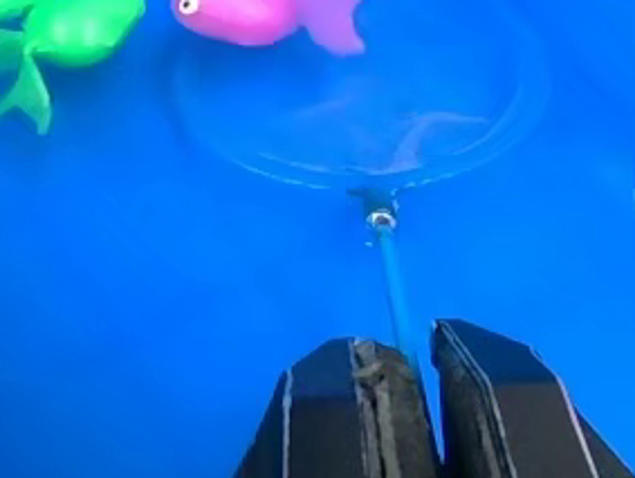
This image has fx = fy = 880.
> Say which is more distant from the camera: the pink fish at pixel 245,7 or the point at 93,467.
The pink fish at pixel 245,7.
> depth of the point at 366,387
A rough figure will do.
3 inches.
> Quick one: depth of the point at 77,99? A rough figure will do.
7 inches.
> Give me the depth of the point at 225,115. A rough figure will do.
7 inches.
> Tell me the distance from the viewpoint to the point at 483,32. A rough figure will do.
7 inches.
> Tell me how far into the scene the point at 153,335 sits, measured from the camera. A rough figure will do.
6 inches.
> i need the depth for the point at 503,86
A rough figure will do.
7 inches.
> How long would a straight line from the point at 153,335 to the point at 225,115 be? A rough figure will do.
2 inches.
